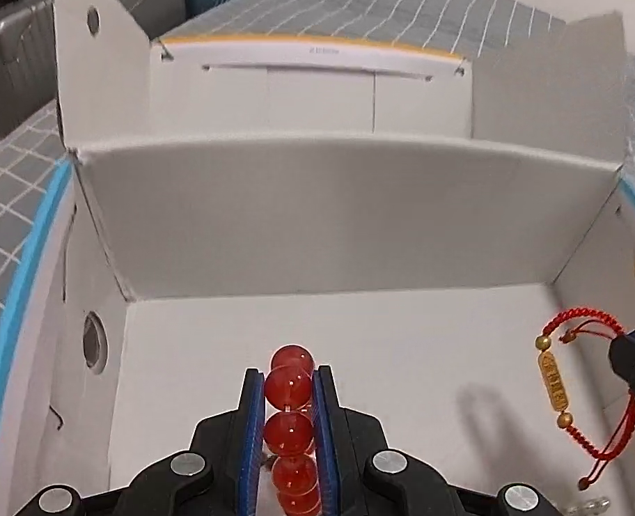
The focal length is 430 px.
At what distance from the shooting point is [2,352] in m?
0.110

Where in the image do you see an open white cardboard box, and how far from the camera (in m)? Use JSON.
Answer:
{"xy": [330, 214], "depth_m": 0.233}

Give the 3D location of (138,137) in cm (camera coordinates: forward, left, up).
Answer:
(18.7, 8.4, 5.9)

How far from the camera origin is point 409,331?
0.895 feet

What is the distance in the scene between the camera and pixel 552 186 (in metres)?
0.236

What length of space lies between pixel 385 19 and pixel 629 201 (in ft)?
2.374

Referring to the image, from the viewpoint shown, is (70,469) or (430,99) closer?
(70,469)

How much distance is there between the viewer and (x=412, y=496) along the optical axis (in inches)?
2.51

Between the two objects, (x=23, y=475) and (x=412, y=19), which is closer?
(x=23, y=475)

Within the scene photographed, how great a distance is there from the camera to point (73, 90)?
0.181m

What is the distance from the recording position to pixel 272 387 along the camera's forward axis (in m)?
0.114

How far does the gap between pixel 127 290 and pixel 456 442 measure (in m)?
0.223

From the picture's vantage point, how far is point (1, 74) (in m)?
0.445

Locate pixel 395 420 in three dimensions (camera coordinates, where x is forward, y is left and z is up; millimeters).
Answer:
(231, -46, -92)

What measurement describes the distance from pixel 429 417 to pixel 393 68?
13.44 inches

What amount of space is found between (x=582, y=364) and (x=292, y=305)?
8.58 inches

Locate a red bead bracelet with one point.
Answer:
(289, 427)

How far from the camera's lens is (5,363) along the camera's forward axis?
109 millimetres

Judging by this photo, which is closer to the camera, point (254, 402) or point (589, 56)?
point (254, 402)

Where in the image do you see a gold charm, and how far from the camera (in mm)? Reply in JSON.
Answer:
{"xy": [554, 381], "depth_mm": 170}
